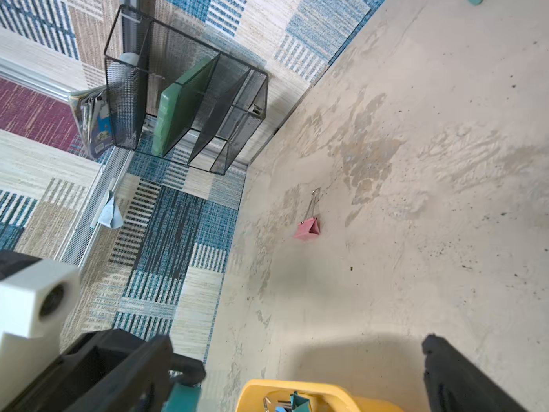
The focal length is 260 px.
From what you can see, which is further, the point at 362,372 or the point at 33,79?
the point at 33,79

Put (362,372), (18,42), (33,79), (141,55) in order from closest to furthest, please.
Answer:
(362,372) < (141,55) < (18,42) < (33,79)

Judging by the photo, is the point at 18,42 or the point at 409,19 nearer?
the point at 409,19

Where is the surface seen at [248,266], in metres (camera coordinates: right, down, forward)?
(-0.059, 0.134, 0.647)

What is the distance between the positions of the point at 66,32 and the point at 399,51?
724 millimetres

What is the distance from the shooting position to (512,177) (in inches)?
6.94

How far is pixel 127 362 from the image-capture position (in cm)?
8.4

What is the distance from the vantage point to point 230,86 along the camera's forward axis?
2.225 feet

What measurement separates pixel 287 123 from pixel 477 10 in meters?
0.48

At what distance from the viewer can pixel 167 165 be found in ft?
2.97

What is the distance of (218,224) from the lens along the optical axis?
92.5 cm

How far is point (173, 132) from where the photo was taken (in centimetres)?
69.4

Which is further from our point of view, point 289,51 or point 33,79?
point 33,79

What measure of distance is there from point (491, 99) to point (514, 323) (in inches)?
6.41

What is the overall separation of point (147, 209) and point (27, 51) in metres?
0.46

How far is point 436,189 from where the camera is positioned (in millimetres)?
231

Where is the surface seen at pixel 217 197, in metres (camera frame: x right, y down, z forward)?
(-0.193, -0.029, 0.950)

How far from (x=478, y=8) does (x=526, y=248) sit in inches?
8.90

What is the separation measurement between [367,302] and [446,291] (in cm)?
8.8

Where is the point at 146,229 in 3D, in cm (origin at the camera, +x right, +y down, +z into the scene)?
(-37.8, 6.6, 83.1)

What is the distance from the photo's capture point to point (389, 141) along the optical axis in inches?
12.14

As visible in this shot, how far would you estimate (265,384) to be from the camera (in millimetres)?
286

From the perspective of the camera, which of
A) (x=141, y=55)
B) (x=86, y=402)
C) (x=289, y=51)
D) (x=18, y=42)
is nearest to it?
(x=86, y=402)
